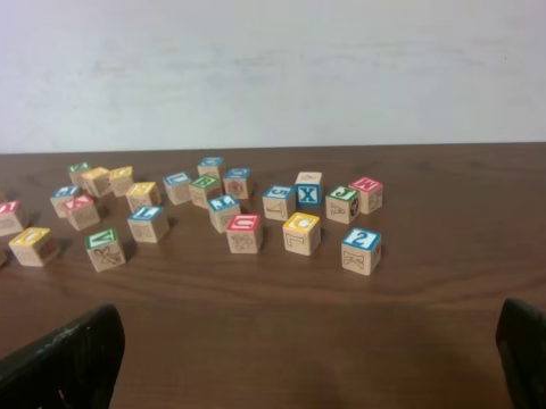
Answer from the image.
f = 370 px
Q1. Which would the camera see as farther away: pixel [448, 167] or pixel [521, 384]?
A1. Pixel [448, 167], by depth.

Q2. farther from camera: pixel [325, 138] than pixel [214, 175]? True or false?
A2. true

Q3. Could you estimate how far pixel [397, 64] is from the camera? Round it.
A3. Around 53 cm.

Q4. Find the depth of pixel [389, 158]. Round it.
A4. The depth is 55 cm.

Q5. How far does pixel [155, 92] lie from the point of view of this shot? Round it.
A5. It's roughly 62 cm from the lens.

